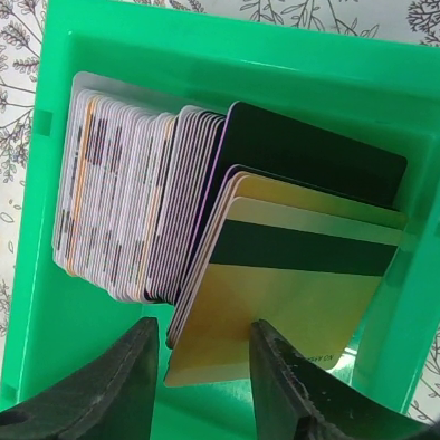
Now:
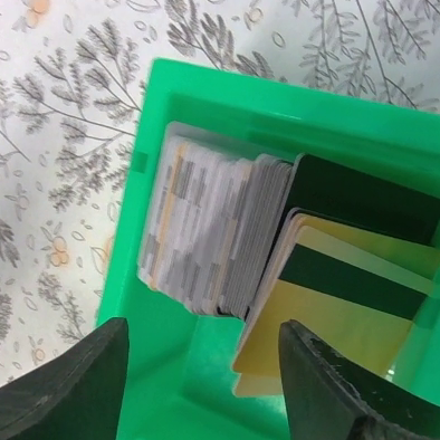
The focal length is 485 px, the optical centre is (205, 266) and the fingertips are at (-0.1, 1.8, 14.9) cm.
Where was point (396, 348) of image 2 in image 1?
[355, 327]
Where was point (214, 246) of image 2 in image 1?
[137, 219]
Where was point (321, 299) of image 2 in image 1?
[265, 276]
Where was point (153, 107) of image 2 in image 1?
[54, 54]
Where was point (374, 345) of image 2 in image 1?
[332, 325]
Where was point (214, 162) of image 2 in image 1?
[131, 118]
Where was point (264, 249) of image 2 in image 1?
[194, 219]
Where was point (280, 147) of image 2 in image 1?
[213, 98]
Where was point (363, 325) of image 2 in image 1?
[317, 304]
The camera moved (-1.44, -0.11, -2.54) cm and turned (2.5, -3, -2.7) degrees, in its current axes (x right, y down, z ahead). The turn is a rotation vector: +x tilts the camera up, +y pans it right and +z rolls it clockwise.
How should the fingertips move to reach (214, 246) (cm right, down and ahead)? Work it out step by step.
Same point in image 1: (137, 219)
Lens distortion: small
Without the rotation = (137, 219) rotated by (-2.5, 3, 2.7) degrees = (165, 238)
Disparity in x = 165 - 214 = -49 px
Pixels from centre = 165 - 205 = -40 px
Depth = (focal length * move right - pixels from centre * move ahead) / disparity = (485 * (-1.44) - (-40) * (-2.54)) / (-49) = (-698.4 - 101.6) / (-49) = -800 / (-49) = 16.3 cm
Right of the camera = (x - centre x) * depth / focal length = (214 - 205) * 16.3 / 485 = 0.3 cm
Down from the camera = (y - centre y) * depth / focal length = (246 - 266) * 16.3 / 485 = -0.7 cm
Offset = (right, down, depth) - fingertips = (0.3, -0.7, 16.3) - (-0.1, 1.8, 14.9) = (0.4, -2.5, 1.4) cm
Between the fingers? no
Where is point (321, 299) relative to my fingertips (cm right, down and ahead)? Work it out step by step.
Same point in image 1: (265, 276)
Lens distortion: small
Without the rotation = (265, 276) rotated by (-2.5, 3, 2.7) degrees = (290, 301)
Disparity in x = 290 - 321 = -31 px
Pixels from centre = 290 - 205 = 85 px
Depth = (focal length * move right - pixels from centre * move ahead) / disparity = (485 * (-1.44) - 85 * (-2.54)) / (-31) = (-698.4 - (-215.9)) / (-31) = -482.5 / (-31) = 15.6 cm
Right of the camera = (x - centre x) * depth / focal length = (321 - 205) * 15.6 / 485 = 3.7 cm
Down from the camera = (y - centre y) * depth / focal length = (299 - 266) * 15.6 / 485 = 1.1 cm
Offset = (right, down, depth) - fingertips = (3.7, 1.1, 15.6) - (-0.1, 1.8, 14.9) = (3.8, -0.7, 0.7) cm
Between the fingers? maybe
